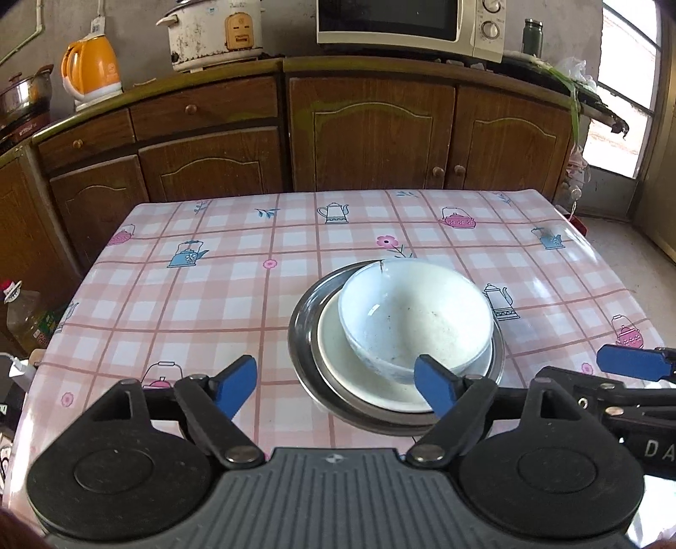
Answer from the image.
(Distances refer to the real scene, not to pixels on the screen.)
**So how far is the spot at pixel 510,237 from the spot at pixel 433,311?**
Straight line: 277 mm.

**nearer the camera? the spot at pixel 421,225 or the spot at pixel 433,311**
The spot at pixel 433,311 sits closer.

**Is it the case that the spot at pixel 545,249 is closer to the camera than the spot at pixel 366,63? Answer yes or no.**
Yes

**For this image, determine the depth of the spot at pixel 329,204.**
Maybe 489 mm.

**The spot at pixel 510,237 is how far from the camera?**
Roughly 434 mm.

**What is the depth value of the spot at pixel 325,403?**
The spot at pixel 325,403 sits about 222 mm away.

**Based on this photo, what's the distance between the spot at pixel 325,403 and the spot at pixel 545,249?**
The distance is about 410 mm.

